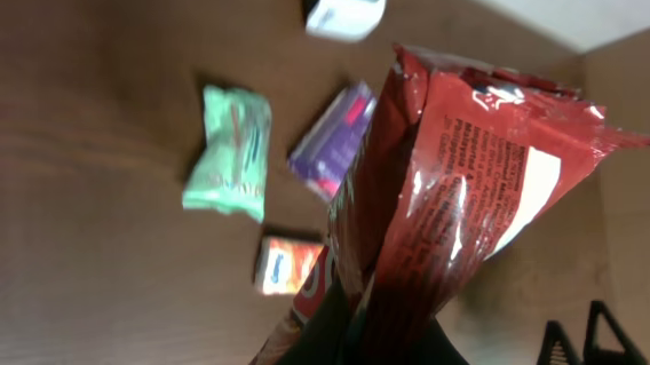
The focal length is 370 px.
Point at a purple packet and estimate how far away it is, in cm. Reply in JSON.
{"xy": [322, 157], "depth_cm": 38.3}
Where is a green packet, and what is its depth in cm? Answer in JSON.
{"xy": [224, 188], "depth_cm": 33.9}
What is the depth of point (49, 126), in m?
0.295
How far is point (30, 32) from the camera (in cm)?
29.6
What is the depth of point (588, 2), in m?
0.746
